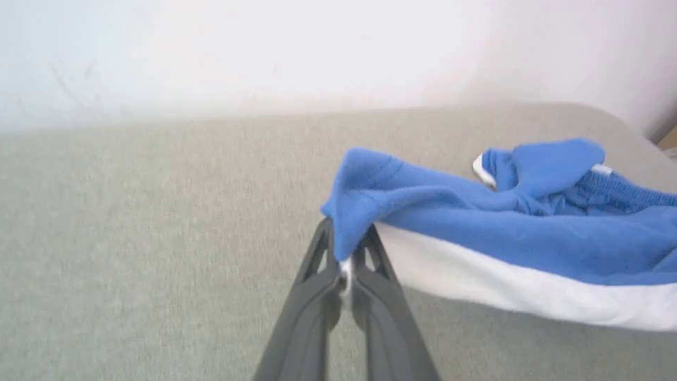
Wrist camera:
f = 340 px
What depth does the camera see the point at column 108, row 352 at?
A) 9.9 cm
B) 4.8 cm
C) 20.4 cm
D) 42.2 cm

C)

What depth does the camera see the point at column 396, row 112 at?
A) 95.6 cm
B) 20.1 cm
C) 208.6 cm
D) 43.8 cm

D)

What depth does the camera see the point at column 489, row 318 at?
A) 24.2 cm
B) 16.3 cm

A)

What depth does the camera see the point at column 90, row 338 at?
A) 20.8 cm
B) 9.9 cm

A)

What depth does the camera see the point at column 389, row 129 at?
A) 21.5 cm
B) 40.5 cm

B)

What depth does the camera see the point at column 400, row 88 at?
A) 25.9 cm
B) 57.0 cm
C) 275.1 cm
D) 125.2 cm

B)

